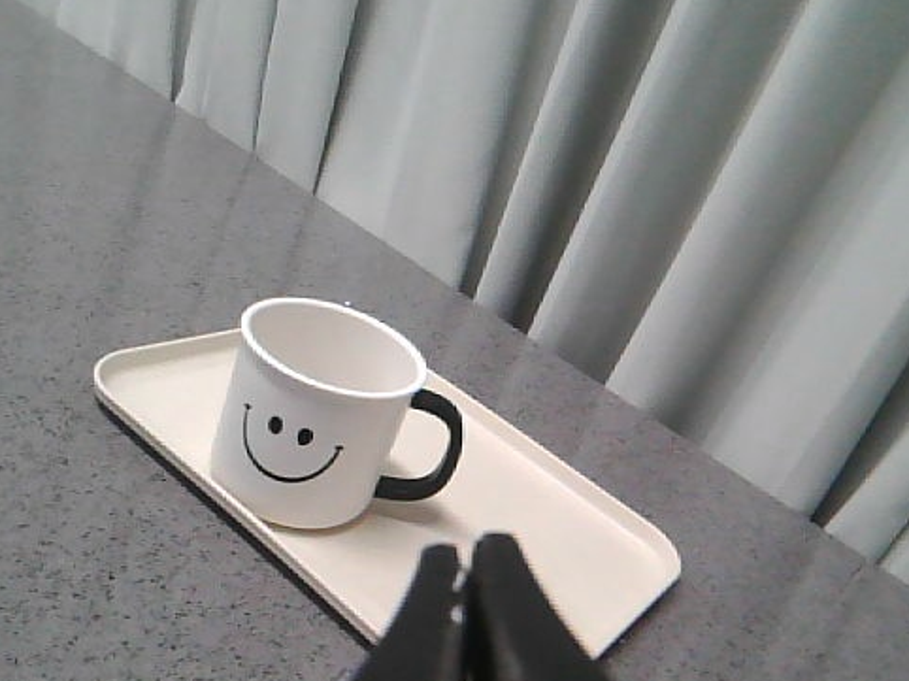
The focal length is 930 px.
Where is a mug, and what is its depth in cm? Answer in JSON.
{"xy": [306, 480], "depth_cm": 43.9}
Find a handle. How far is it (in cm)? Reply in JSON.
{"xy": [395, 489], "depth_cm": 48.6}
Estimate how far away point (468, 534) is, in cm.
51.0
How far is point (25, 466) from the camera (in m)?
0.437
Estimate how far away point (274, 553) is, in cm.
43.5
